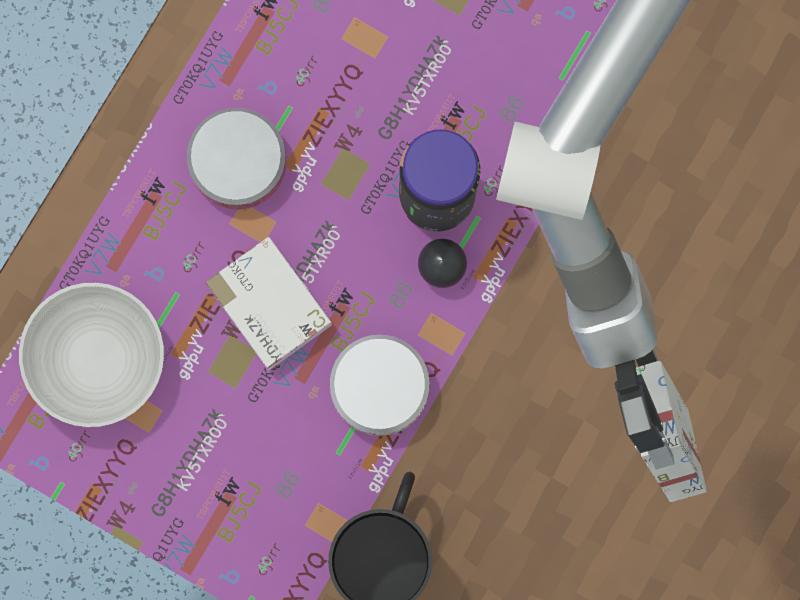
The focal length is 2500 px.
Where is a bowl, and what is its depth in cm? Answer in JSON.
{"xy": [91, 354], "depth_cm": 216.8}
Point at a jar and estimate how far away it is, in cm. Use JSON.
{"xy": [438, 180], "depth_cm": 203.7}
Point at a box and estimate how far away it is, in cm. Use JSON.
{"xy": [268, 303], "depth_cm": 215.0}
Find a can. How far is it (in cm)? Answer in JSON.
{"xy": [236, 158], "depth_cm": 215.7}
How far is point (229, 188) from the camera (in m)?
2.15
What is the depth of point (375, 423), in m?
2.13
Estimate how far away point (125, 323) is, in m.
2.17
